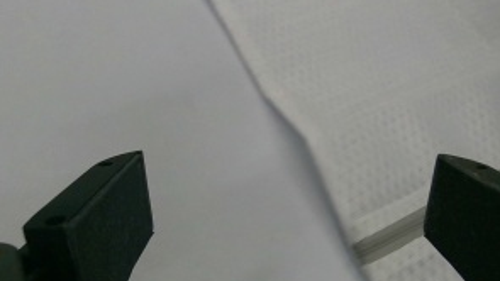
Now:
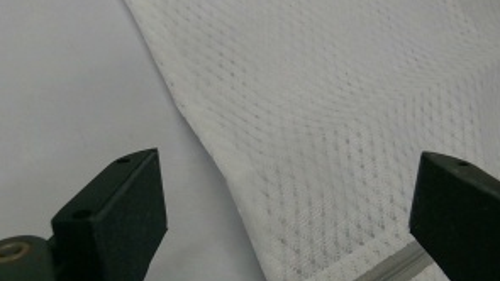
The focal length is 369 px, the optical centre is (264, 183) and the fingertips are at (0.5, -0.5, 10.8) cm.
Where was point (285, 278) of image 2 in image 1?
[352, 212]
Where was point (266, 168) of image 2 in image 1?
[334, 136]
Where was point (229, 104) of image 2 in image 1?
[300, 93]
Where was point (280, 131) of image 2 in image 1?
[341, 112]
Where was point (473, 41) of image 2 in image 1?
[487, 55]
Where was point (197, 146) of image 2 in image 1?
[280, 119]
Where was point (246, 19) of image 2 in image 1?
[309, 33]
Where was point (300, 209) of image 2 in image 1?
[362, 163]
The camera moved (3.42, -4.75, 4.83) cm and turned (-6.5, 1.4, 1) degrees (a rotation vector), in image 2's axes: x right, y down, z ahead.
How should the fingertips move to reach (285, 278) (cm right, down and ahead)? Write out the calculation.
In image 1: (352, 212)
Lens distortion: small
Corrected for the turn = (352, 212) rotated by (6.5, -1.4, -1) degrees = (342, 169)
Disparity in y = 169 - 278 = -109 px
Pixels from centre = 169 - 183 = -14 px
Depth = (focal length * move down - pixels from centre * move ahead) / disparity = (369 * (-4.75) - (-14) * 4.83) / (-109) = (-1752.75 - (-67.62)) / (-109) = -1685.13 / (-109) = 15.5 cm
Right of the camera = (x - centre x) * depth / focal length = (285 - 264) * 15.5 / 369 = 0.9 cm
Down from the camera = (y - centre y) * depth / focal length = (278 - 183) * 15.5 / 369 = 4.0 cm
From the fingertips = (right, down, depth) - fingertips = (0.9, 4.0, 15.5) - (0.5, -0.5, 10.8) = (0.4, 4.5, 4.7) cm
Between the fingers? no
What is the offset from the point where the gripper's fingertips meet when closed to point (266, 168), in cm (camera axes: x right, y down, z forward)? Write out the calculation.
In image 1: (334, 136)
Lens distortion: small
Corrected for the turn = (334, 136) rotated by (6.5, -1.4, -1) degrees = (325, 92)
Disparity in y = 92 - 168 = -76 px
Pixels from centre = 92 - 183 = -91 px
Depth = (focal length * move down - pixels from centre * move ahead) / disparity = (369 * (-4.75) - (-91) * 4.83) / (-76) = (-1752.75 - (-439.53)) / (-76) = -1313.22 / (-76) = 17.3 cm
Right of the camera = (x - centre x) * depth / focal length = (266 - 264) * 17.3 / 369 = 0.1 cm
Down from the camera = (y - centre y) * depth / focal length = (168 - 183) * 17.3 / 369 = -0.7 cm
From the fingertips = (right, down, depth) - fingertips = (0.1, -0.7, 17.3) - (0.5, -0.5, 10.8) = (-0.4, -0.2, 6.5) cm
Between the fingers? no
